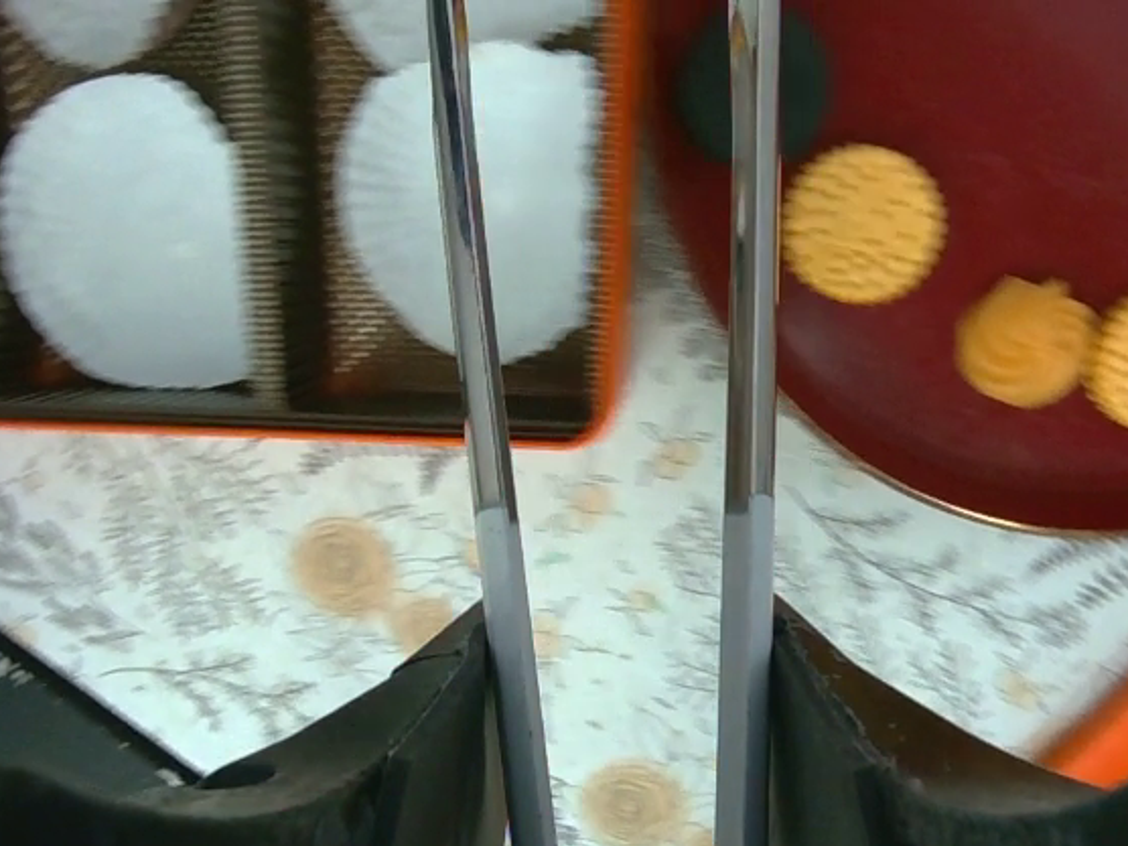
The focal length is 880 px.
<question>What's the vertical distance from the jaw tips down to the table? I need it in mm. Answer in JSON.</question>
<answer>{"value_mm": 166}</answer>
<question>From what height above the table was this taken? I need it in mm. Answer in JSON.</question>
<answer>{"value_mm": 305}</answer>
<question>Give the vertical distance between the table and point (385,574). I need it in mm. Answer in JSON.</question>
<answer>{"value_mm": 0}</answer>
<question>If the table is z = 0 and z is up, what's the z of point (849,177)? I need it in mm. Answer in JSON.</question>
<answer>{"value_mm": 15}</answer>
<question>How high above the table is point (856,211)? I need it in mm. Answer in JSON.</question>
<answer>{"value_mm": 16}</answer>
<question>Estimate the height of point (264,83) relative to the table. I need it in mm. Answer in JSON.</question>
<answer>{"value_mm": 42}</answer>
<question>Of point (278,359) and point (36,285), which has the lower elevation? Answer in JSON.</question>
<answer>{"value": "point (36,285)"}</answer>
